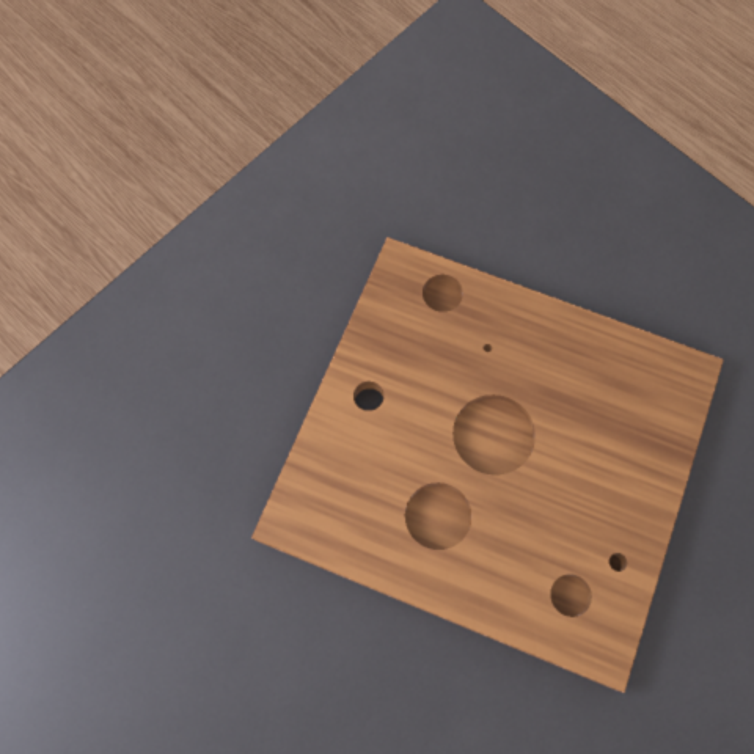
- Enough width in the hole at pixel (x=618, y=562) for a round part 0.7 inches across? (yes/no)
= No.
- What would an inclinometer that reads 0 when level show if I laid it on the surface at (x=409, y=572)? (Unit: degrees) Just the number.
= 0
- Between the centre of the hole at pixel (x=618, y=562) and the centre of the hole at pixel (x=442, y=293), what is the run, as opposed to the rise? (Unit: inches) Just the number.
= 6.1
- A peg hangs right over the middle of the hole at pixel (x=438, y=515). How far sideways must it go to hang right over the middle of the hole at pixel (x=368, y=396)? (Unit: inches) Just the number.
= 2.7
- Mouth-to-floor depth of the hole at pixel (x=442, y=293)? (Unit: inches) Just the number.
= 0.4
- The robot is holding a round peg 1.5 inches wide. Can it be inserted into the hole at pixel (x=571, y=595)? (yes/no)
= No.
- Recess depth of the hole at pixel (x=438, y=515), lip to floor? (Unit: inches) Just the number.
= 0.3
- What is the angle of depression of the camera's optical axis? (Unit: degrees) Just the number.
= 72
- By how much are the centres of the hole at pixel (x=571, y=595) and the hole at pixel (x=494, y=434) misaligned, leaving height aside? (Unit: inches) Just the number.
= 3.2
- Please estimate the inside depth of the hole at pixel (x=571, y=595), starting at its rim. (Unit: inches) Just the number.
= 0.3
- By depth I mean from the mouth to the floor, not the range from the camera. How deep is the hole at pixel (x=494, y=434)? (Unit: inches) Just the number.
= 0.3
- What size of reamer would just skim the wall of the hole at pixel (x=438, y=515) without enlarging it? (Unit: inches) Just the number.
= 1.2
